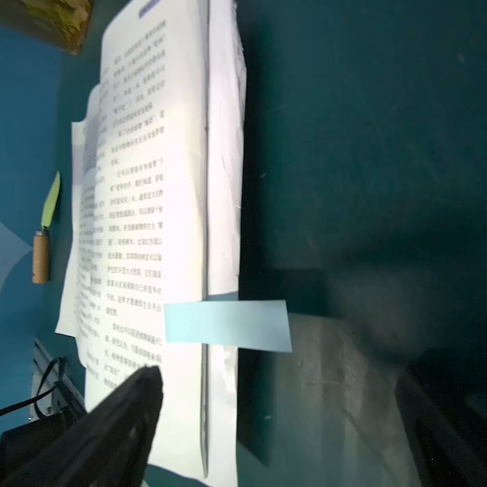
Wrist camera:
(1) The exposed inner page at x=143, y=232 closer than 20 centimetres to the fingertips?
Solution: Yes.
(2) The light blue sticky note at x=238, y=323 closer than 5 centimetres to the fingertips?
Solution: Yes.
